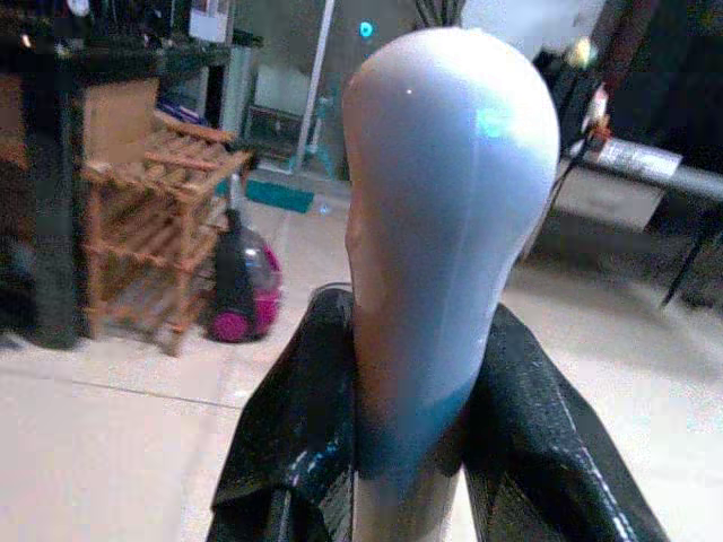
How far does the surface at x=259, y=270 lie from the point of view of this shot (cm)? Return JSON.
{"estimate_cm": 116.6}
Calculate the distance from the surface at x=119, y=137 to the surface at x=76, y=370. I need it in cm. Return JSON.
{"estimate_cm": 54.2}
Guess how far the surface at x=415, y=488 is from the lens. I need it in cm. Return JSON.
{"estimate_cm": 7.4}
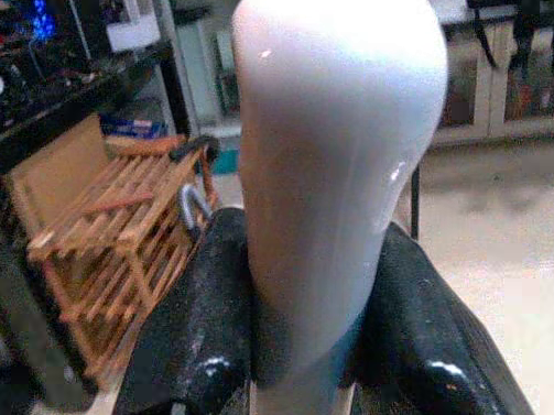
How far does the surface at x=195, y=254 lie from the point of view of this shot (cm)? Return JSON.
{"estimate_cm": 7.4}
Calculate the distance from the surface at x=191, y=298 to the surface at x=195, y=254. I need it in cm. Return JSON.
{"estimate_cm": 1.1}
Guess how far the surface at x=87, y=369 is from the lens. I need it in cm. Return JSON.
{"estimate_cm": 100.9}
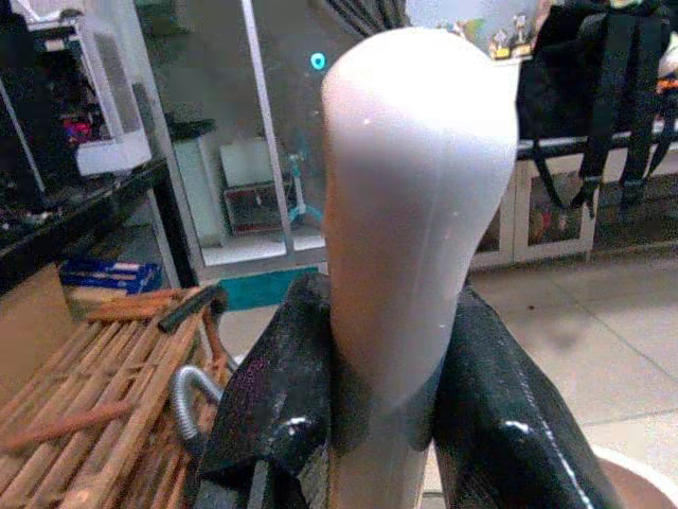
How far does the surface at x=165, y=450 lie from the point of view of this shot (cm)? Return JSON.
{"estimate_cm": 75.8}
Calculate the distance from the surface at x=149, y=313 to the surface at x=165, y=487. I need it in cm. Return JSON.
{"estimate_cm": 32.1}
Guess how far the surface at x=48, y=476 is from the lens. I need it in cm. Return JSON.
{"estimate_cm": 53.6}
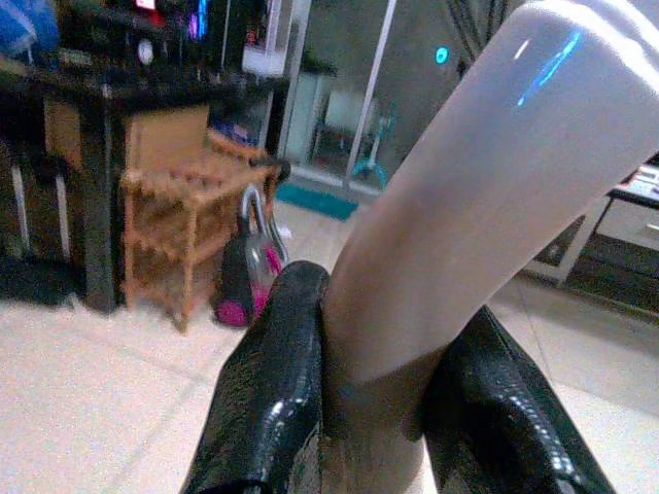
How far does the surface at x=290, y=272 lie from the point of view of this shot (cm)? Return JSON.
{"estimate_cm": 8.3}
Calculate the distance from the surface at x=427, y=391 to the surface at x=141, y=124. I need it in cm. Return JSON.
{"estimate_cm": 120.9}
Guess how far the surface at x=231, y=303 is from the lens. I need it in cm. Return JSON.
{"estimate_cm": 124.4}
